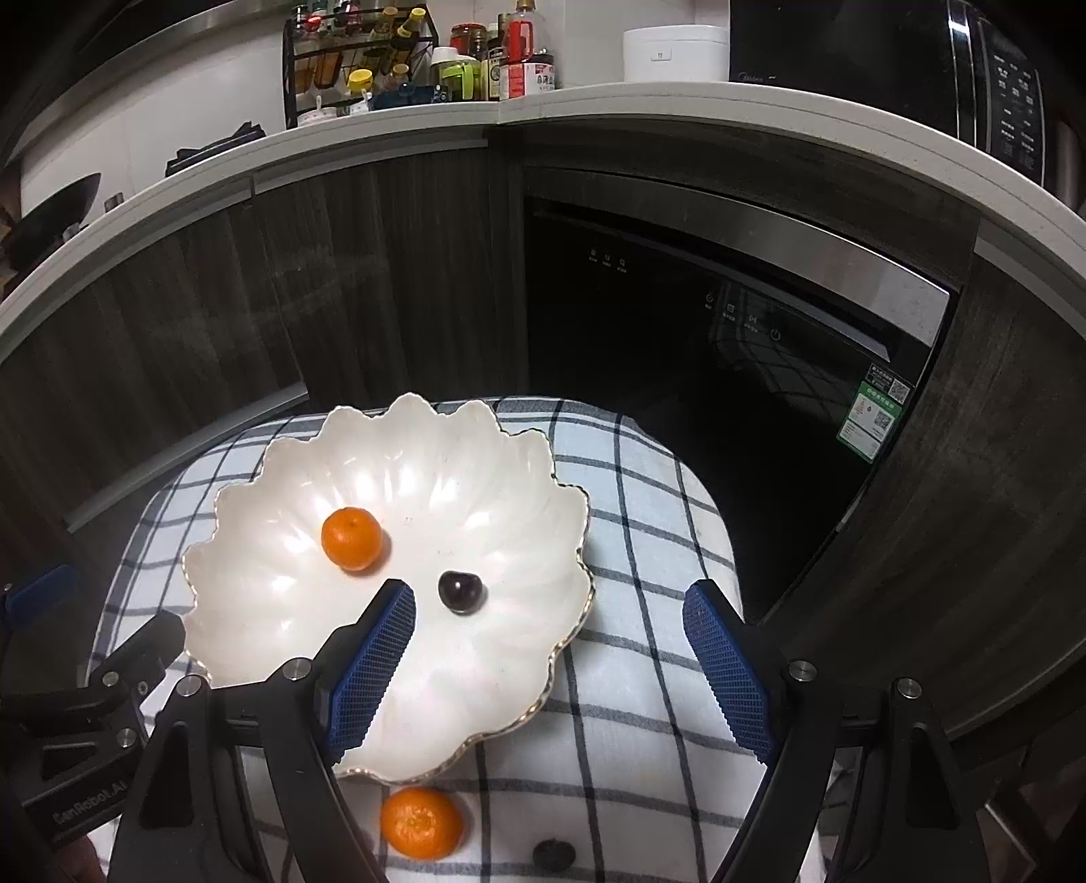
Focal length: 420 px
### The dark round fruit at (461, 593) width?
around 3.0 cm

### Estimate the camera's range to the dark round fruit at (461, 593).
around 25.2 cm

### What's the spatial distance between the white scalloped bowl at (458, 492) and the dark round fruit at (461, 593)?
around 9.4 cm

